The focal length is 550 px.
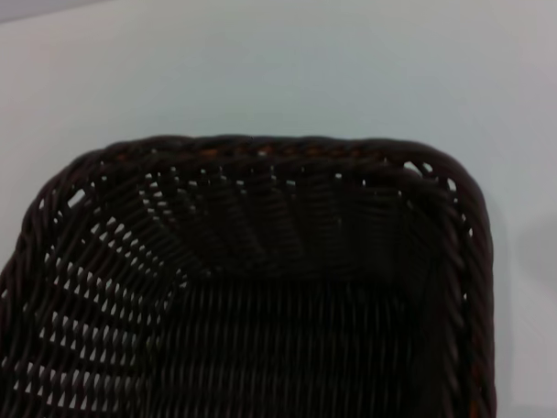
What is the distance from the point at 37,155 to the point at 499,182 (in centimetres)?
34.7

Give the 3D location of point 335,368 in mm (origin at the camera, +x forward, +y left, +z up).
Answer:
(320, -33, -92)

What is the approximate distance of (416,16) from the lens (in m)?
0.407

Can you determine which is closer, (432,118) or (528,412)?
(528,412)

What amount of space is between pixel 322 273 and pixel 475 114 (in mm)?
145

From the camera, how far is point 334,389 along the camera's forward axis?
0.315 m

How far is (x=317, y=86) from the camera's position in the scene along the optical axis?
0.406 meters

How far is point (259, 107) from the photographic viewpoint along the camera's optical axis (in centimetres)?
41.2

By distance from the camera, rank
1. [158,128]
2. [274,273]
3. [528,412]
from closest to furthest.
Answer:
[528,412]
[274,273]
[158,128]

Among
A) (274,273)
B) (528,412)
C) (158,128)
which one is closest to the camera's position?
(528,412)

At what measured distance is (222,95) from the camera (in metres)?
0.426

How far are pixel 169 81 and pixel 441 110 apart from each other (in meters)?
0.214

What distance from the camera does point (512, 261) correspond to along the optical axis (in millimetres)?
318

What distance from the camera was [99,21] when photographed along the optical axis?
49.9cm

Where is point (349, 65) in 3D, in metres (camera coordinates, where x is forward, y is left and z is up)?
(0.406, -0.052, 0.105)

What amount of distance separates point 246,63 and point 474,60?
6.58 inches

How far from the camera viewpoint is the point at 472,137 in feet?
1.166

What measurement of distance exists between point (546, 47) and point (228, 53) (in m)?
0.230

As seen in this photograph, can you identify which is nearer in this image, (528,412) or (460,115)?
(528,412)

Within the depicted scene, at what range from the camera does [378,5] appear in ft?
1.379

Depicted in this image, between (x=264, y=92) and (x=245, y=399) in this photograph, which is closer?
(x=245, y=399)

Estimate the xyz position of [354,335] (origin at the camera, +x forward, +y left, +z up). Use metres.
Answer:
(0.324, -0.045, -0.074)

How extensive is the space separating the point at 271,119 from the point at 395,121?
0.089m
